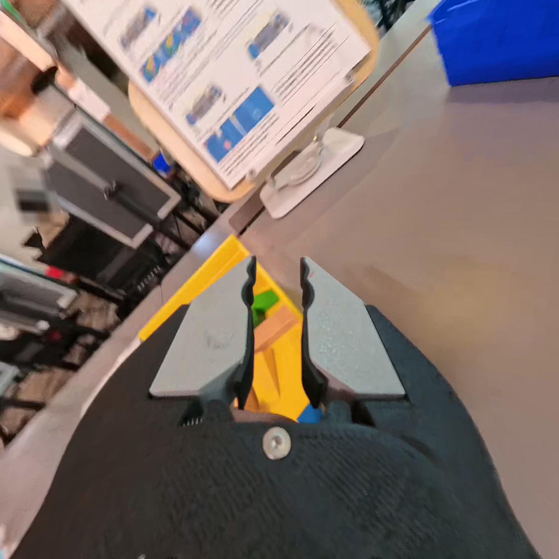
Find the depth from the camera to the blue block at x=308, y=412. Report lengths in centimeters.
Its depth is about 23.9 centimeters.

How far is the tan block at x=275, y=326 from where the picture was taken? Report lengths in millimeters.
It's roughly 318 millimeters from the lens.

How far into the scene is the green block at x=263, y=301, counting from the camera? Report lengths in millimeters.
The depth is 360 millimeters.

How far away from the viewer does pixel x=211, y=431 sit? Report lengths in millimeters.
It's about 52 millimeters away.

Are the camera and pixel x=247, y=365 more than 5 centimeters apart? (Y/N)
Y.

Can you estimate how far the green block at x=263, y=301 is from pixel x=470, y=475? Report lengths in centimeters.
I'd say 31.8 centimeters.

